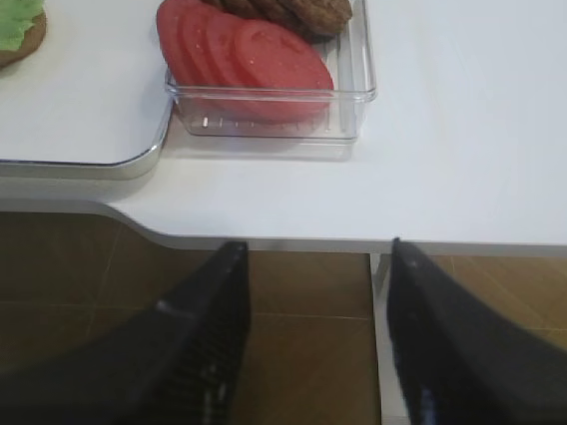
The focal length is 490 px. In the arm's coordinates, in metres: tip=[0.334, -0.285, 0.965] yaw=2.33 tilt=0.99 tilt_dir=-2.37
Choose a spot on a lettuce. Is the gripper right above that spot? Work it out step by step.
Lettuce: pixel (21, 0)
Where the gripper would land: (321, 419)
Error right in the picture ~ -0.234 m
Error up in the picture ~ 0.290 m
Picture right, in the arm's axes = (cos(yaw), sin(yaw)) = (cos(2.33), sin(2.33)) = (-0.688, 0.725)
Picture up, in the arm's axes = (-sin(yaw), cos(yaw)) = (-0.725, -0.688)
Move = error right * picture right + error up * picture up = -0.234 * (-0.688, 0.725) + 0.290 * (-0.725, -0.688) = (-0.049, -0.369) m
Goal = tip + move = (0.334, -0.285) + (-0.049, -0.369) = (0.285, -0.654) m
Distance to move = sqrt((-0.049)**2 + (-0.369)**2) = 0.372 m
Lined up (within 0.02 m)? 0.372 >= 0.02, so no
